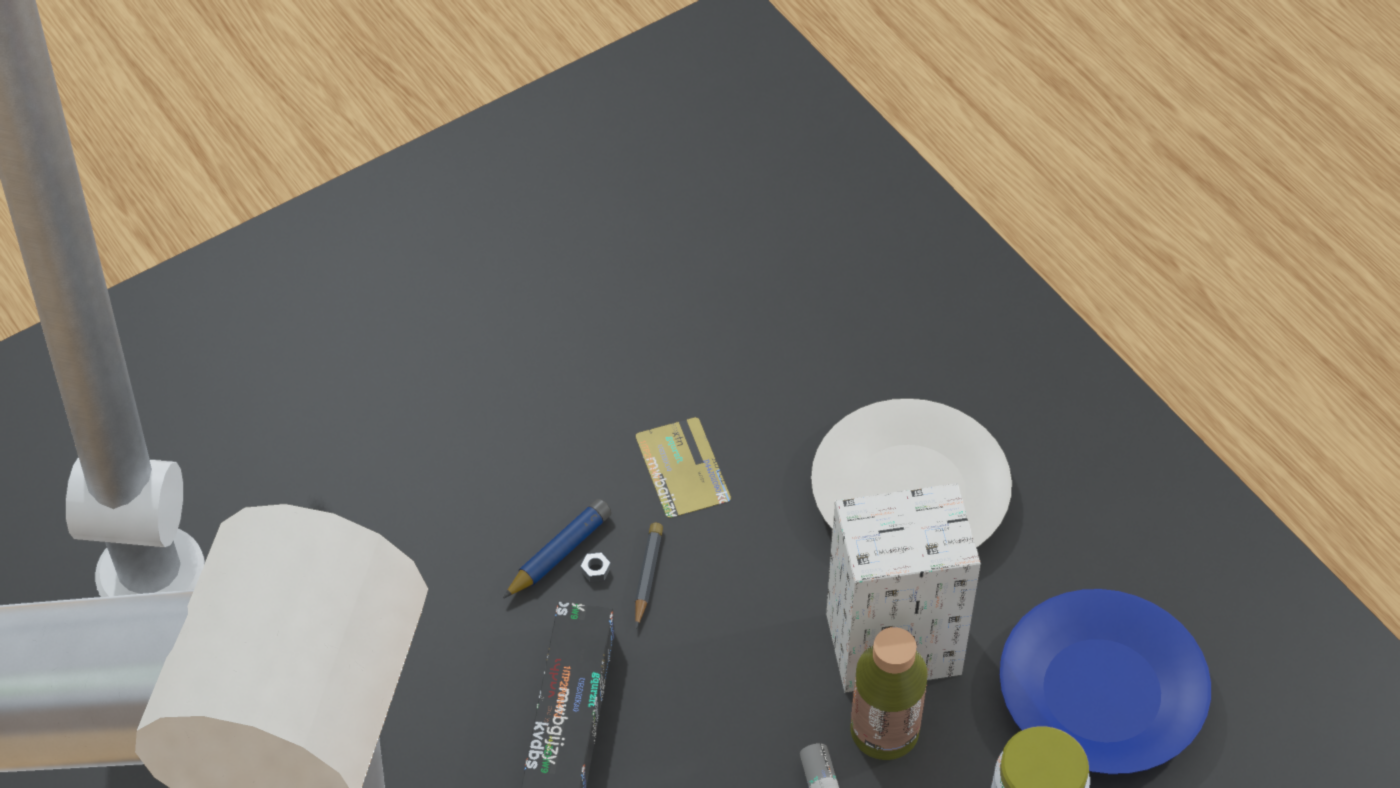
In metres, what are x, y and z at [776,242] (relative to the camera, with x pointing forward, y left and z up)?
(2.088, -0.066, 0.131)

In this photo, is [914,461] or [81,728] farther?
[914,461]

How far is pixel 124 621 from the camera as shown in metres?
1.141

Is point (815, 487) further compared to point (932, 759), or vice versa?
point (815, 487)

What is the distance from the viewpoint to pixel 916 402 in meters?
1.963

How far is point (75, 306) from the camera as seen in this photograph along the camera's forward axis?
159.6 cm

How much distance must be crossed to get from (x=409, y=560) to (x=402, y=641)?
3.8 cm

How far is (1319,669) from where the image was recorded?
183.8 centimetres

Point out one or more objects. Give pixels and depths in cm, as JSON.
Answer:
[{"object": "card", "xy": [683, 467], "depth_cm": 194.9}, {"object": "box", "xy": [902, 576], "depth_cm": 170.5}]

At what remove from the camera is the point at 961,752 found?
1.798 meters

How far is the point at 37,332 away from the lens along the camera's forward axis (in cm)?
203.3

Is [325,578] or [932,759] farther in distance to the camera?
[932,759]

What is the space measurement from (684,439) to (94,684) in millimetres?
881

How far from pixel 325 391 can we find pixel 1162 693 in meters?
0.716

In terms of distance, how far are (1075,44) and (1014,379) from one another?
1512 mm

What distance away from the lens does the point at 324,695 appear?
1091 mm

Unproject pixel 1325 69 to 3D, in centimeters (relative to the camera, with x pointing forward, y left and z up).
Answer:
(338.0, -87.3, 45.3)

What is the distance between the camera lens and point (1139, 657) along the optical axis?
1840 mm
